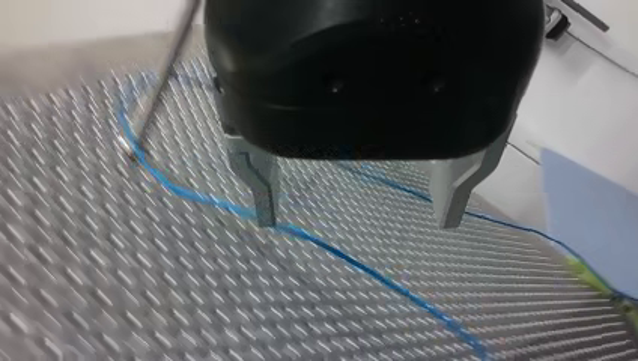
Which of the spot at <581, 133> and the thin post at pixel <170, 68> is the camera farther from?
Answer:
spot at <581, 133>
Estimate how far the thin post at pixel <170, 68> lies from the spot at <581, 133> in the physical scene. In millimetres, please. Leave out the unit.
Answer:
1339
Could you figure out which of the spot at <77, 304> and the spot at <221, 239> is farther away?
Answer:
spot at <221, 239>
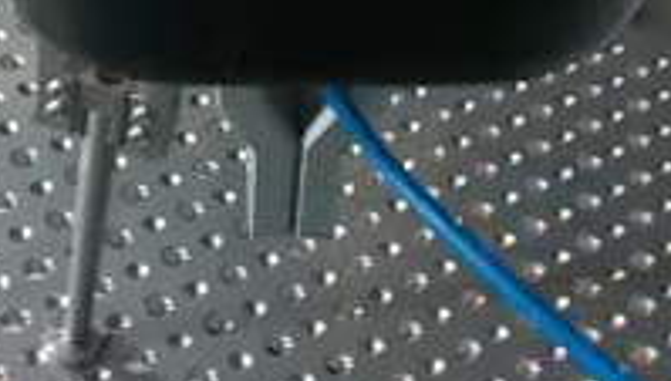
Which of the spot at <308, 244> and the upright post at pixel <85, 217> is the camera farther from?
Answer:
spot at <308, 244>
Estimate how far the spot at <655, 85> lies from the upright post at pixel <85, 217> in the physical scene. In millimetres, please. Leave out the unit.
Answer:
281
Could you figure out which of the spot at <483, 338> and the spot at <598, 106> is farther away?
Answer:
spot at <598, 106>
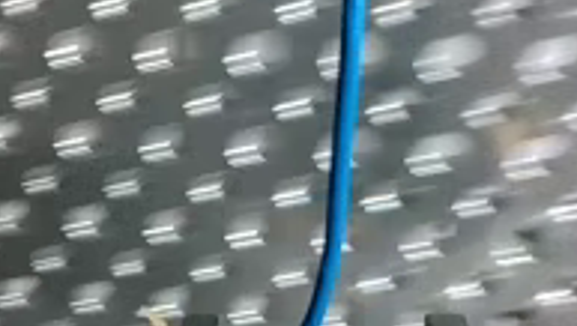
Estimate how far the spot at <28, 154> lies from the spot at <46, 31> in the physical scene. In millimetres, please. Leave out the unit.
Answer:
29
